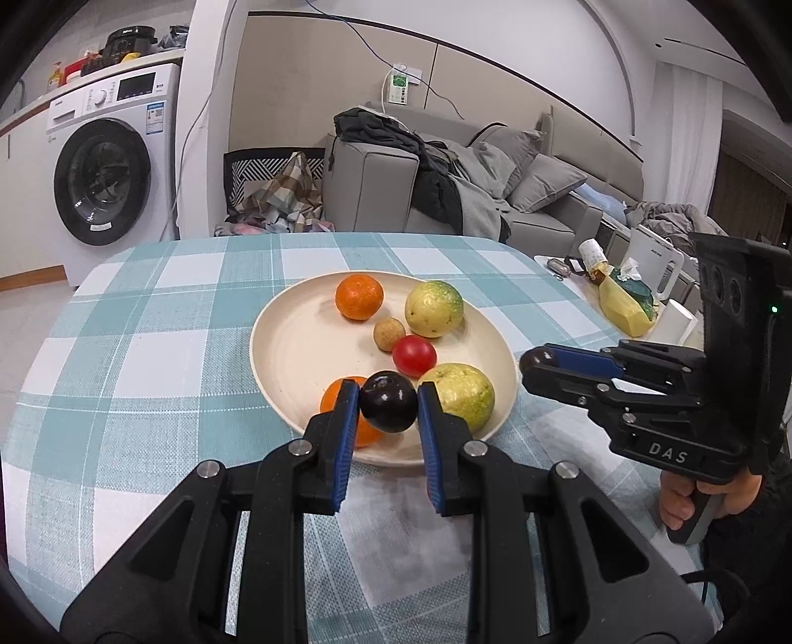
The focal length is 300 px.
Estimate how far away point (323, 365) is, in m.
0.216
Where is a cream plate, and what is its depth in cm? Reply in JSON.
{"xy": [303, 345], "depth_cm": 22.7}
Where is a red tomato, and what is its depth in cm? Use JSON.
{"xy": [414, 354], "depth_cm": 20.8}
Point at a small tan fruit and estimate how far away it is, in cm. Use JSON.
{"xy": [389, 329], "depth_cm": 22.7}
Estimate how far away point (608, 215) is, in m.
1.384
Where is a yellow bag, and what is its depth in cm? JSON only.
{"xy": [617, 305], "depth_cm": 52.2}
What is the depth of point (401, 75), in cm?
122.8
